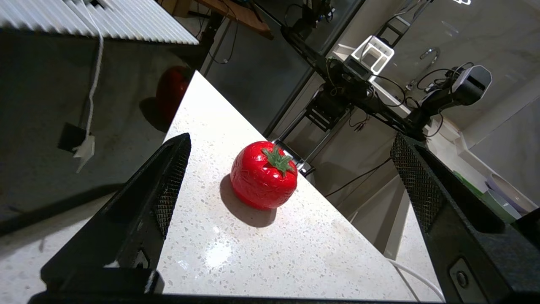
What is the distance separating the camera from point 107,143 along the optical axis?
0.190 m

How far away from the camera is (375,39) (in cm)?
114.6

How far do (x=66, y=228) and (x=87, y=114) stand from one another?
0.342 ft

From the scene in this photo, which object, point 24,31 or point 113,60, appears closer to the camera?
point 24,31

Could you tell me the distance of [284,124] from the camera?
158.1cm

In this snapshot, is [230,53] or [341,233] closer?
[341,233]

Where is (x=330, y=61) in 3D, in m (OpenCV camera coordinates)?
(0.227, -0.354, 1.057)

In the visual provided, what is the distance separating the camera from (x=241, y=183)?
0.292 meters

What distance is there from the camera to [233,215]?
29.9 centimetres

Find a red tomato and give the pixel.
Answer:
(263, 175)

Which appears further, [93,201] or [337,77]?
[337,77]

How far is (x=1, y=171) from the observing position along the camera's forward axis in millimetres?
143

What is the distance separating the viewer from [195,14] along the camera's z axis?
2.712 meters

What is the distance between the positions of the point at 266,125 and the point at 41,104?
1460mm

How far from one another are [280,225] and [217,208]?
0.263ft

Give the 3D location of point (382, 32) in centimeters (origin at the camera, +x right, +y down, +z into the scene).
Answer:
(46.9, -50.7, 115.1)

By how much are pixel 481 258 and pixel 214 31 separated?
54.68 inches

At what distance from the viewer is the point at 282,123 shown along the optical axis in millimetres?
1587
